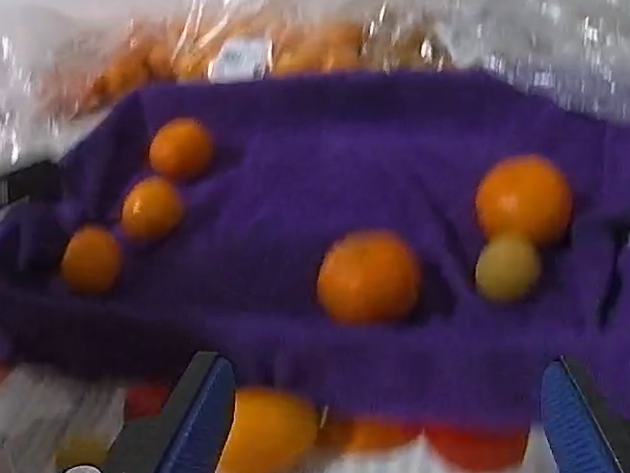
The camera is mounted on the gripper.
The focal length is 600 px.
Would the small yellow fruit at pixel 508,271 have to move leftward in the image to sit directly above or below the orange at pixel 368,275?
A) yes B) no
A) yes

After releasing the orange at pixel 368,275, which way in the camera image should the wrist move to get to the small yellow fruit at pixel 508,271, left or right?
A) right B) left
A) right

